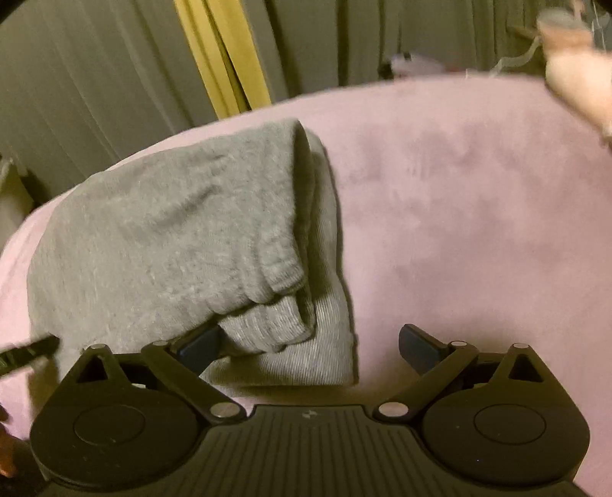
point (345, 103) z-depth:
0.37 meters
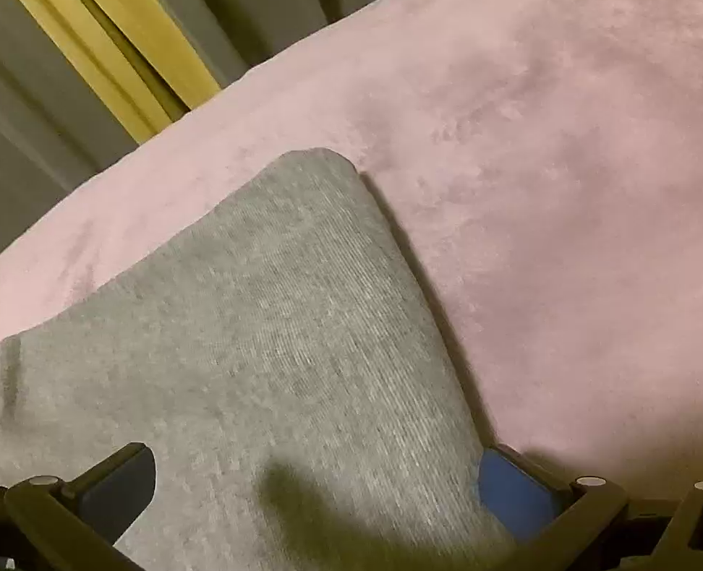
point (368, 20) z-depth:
0.43 meters
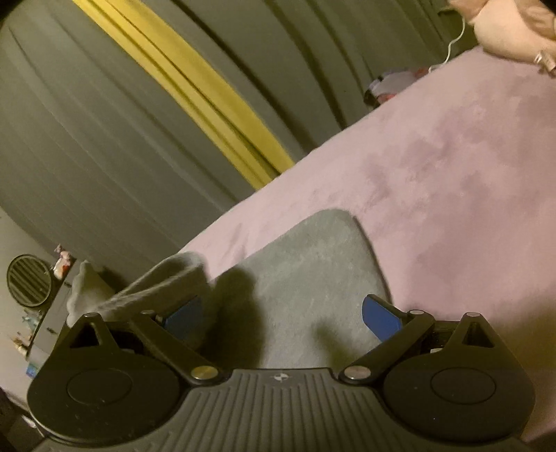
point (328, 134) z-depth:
1.13 meters
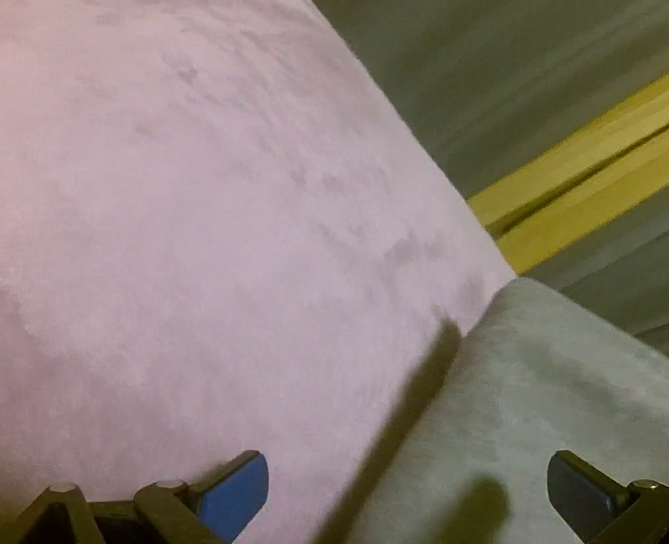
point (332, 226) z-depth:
0.29 meters
